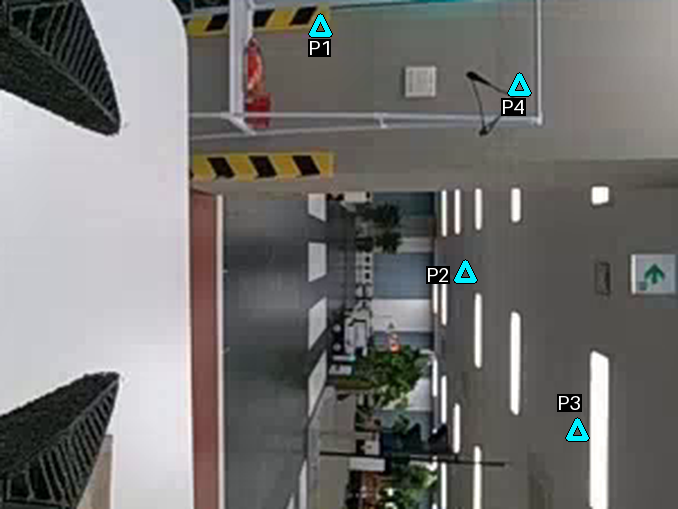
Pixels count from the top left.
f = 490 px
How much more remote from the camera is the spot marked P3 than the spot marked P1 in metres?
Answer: 2.31 m.
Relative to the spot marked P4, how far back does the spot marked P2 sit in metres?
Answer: 6.82 m.
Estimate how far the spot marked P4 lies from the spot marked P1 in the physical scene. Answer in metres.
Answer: 0.86 m.
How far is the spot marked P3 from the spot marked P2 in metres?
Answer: 4.60 m.
